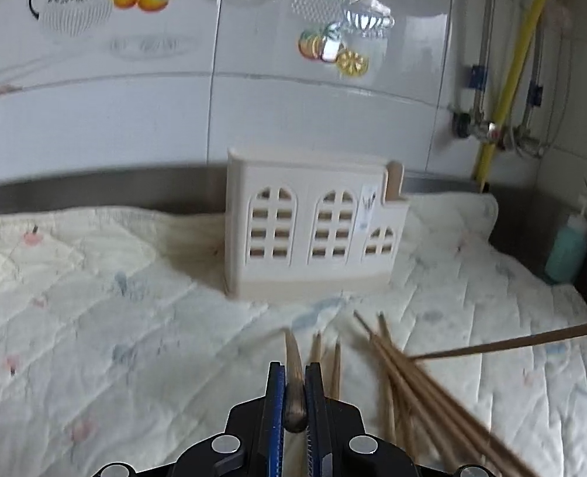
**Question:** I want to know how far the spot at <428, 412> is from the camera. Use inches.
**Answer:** 9.2 in

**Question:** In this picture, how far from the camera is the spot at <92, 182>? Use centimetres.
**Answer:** 36.4 cm

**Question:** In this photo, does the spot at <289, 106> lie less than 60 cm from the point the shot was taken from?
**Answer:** yep

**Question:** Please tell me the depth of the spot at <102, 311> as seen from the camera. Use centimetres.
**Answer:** 30.7 cm

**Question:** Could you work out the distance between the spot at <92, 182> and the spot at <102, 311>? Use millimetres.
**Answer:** 153 mm

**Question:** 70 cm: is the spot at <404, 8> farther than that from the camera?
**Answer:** nope

